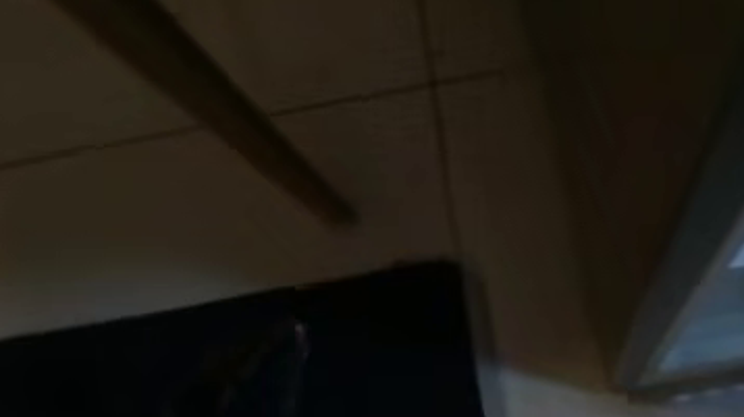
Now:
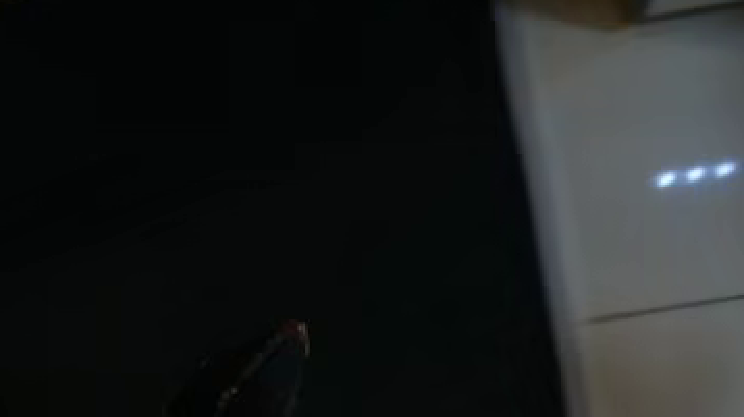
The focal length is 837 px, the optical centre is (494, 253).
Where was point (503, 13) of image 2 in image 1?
[485, 367]
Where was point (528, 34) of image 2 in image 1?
[510, 388]
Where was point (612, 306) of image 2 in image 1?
out of view
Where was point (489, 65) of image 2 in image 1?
out of view
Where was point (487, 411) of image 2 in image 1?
out of view
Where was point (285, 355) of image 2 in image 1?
on the gripper
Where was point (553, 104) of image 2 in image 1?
out of view
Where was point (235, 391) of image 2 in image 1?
on the gripper
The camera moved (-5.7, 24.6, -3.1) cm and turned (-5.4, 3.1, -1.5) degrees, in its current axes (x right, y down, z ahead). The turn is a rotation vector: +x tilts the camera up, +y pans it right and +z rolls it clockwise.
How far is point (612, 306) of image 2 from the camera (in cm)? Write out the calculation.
In image 1: out of view, so can't triangulate
Depth by eye ~ 68.5 cm
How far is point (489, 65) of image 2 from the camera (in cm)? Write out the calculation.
In image 1: out of view, so can't triangulate
Depth by eye ~ 72.5 cm
